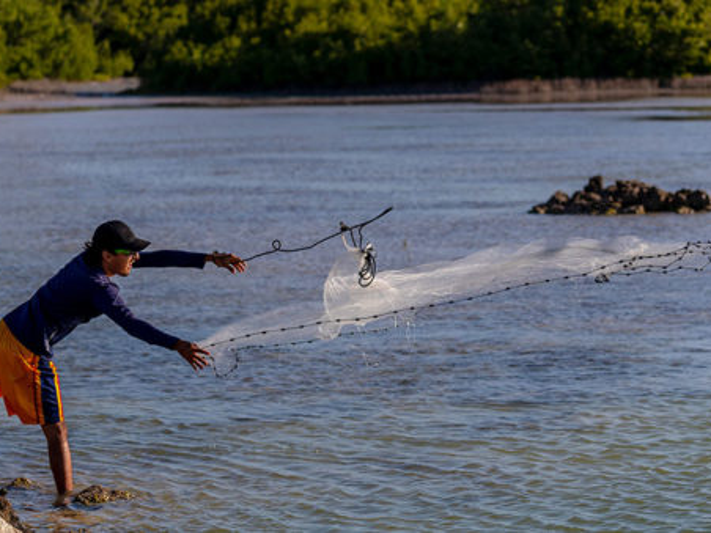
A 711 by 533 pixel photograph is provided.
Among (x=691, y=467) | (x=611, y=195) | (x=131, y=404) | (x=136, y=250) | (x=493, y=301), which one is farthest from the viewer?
(x=611, y=195)

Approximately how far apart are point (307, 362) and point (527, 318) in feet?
15.5

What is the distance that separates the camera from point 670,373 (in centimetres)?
2401

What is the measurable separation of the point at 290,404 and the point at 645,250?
3.12 m

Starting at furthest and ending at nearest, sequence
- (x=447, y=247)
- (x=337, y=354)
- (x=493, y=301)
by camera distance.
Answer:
(x=447, y=247) → (x=493, y=301) → (x=337, y=354)

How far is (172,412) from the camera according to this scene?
21886mm

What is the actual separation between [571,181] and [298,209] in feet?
48.4

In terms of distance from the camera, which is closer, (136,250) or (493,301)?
(136,250)

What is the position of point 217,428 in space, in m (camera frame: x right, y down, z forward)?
(-1.03, 1.21, 20.90)

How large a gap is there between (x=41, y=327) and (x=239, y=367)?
9.78 m

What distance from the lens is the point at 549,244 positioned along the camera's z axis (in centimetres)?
2094

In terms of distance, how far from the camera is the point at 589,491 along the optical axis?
17599 mm

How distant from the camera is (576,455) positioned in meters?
19.1

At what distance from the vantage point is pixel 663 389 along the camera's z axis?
74.9 ft

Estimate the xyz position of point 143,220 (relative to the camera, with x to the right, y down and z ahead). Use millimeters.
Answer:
(-4083, -880, 53987)

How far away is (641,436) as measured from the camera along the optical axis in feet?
65.8

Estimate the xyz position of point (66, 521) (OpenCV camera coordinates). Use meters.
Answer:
(-1.71, 1.51, 16.62)

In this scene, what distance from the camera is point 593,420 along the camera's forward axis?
2093 cm

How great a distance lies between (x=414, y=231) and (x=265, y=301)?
1515 cm

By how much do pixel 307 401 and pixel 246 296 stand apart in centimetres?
1146

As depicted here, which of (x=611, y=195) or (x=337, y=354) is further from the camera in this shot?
(x=611, y=195)

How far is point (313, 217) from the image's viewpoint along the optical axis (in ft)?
176

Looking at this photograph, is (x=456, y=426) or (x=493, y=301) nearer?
(x=456, y=426)
